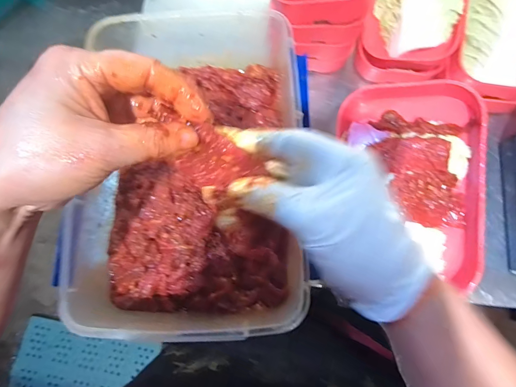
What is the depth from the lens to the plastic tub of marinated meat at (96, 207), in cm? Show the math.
Edge pixels: (183, 12), (183, 341)
Real size across the line of sight: about 40.6 cm
Size in the image = 341 - 12 = 329 px
Focal length: about 340 px
Depth = focal length * real size / size in the image = 340 * 40.6 / 329 = 42.0 cm
